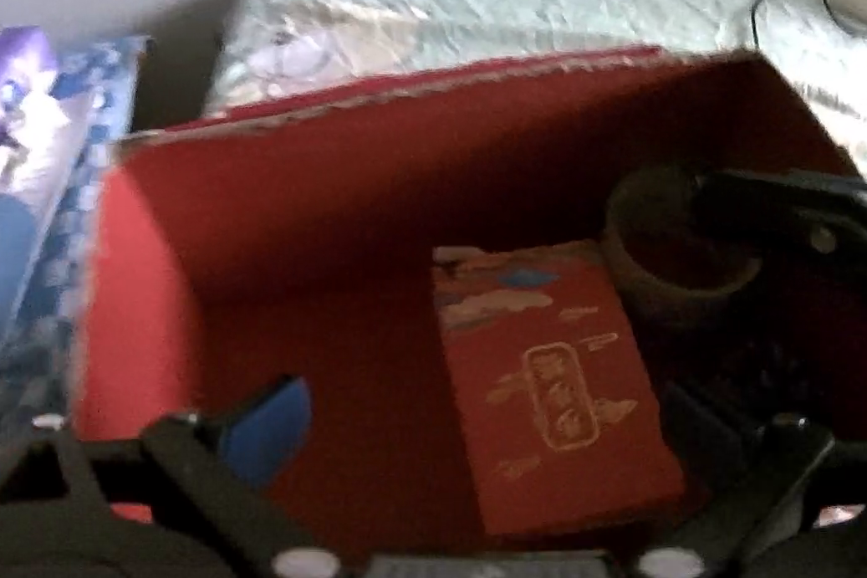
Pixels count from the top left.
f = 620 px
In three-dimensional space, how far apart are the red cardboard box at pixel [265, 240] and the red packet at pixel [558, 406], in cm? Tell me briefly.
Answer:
Somewhere around 15.3 cm.
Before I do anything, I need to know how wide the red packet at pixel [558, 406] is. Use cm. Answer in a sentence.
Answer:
I'd say 7.9 cm.
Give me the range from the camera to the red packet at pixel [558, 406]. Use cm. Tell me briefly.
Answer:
Roughly 24.3 cm.
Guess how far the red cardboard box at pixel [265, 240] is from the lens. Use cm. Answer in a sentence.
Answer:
I'd estimate 28.0 cm.
